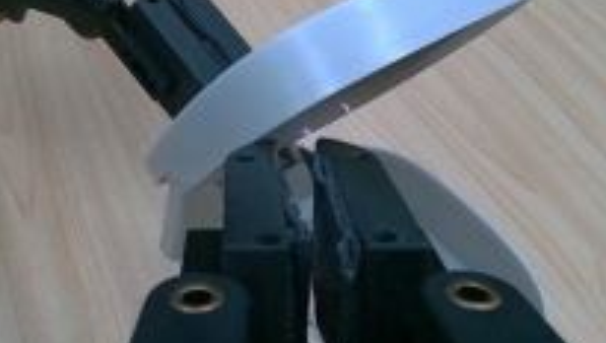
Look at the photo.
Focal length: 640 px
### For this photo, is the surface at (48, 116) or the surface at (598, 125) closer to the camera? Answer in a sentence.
Between the surface at (48, 116) and the surface at (598, 125), the one closer to the camera is the surface at (48, 116).

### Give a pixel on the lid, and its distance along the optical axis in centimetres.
(356, 45), 11 centimetres

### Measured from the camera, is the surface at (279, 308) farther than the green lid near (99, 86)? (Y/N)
I don't see any green lid in this image.

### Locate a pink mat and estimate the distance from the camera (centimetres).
This image doesn't seem to have a pink mat in it.

